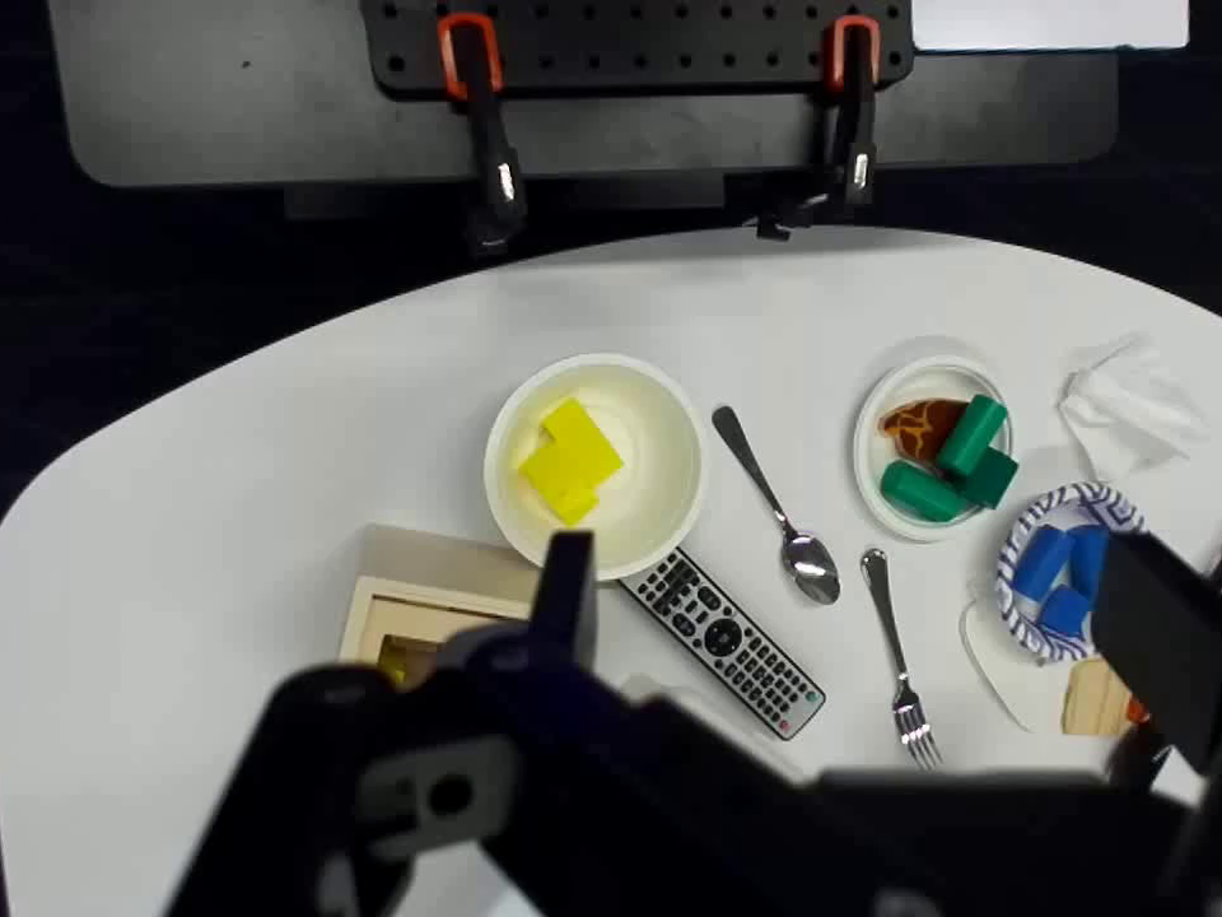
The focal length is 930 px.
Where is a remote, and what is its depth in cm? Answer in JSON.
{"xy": [675, 590], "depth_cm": 69.3}
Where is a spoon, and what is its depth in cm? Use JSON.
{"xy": [805, 555], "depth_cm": 72.6}
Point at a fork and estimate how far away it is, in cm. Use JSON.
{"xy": [918, 740], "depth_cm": 78.4}
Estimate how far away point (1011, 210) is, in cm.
156.8
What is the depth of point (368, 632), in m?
0.52
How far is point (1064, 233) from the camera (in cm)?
160.2
